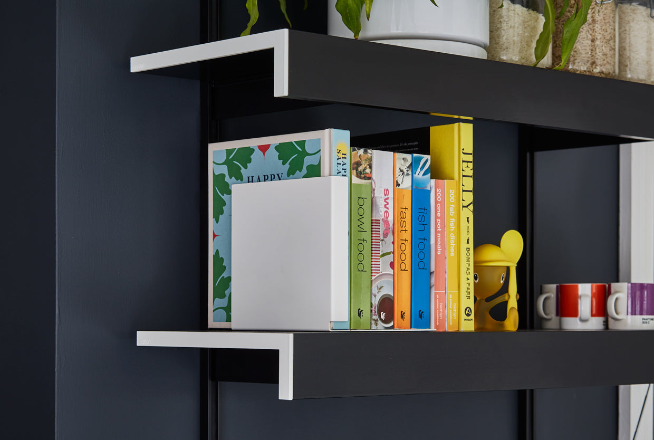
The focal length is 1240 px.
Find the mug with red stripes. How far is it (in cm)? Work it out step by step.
Location: (583, 306)
Edge pixels: (558, 292), (605, 319)
Size in pixels = sqrt((605 - 558)^2 + (319 - 292)^2) = 54 px
Actual size: about 6.8 cm
Depth = focal length * actual size / size in pixels = 1240 * 6.8 / 54 = 156.1 cm
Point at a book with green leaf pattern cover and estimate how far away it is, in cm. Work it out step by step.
Location: (259, 170)
Edge pixels: (210, 327), (302, 133)
Size in pixels = sqrt((302 - 210)^2 + (327 - 133)^2) = 215 px
Actual size: about 23.3 cm
Depth = focal length * actual size / size in pixels = 1240 * 23.3 / 215 = 134.4 cm
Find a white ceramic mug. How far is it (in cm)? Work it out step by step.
Location: (548, 306)
Edge pixels: (547, 284), (549, 328)
Size in pixels = sqrt((549 - 547)^2 + (328 - 284)^2) = 44 px
Actual size: about 5.7 cm
Depth = focal length * actual size / size in pixels = 1240 * 5.7 / 44 = 160.6 cm
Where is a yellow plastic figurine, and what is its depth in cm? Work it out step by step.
Location: (495, 280)
Edge pixels: (492, 328), (507, 231)
Size in pixels = sqrt((507 - 492)^2 + (328 - 231)^2) = 98 px
Actual size: about 11.9 cm
Depth = focal length * actual size / size in pixels = 1240 * 11.9 / 98 = 150.6 cm
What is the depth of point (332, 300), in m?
1.244
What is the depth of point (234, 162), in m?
1.362
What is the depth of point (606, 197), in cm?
189.1
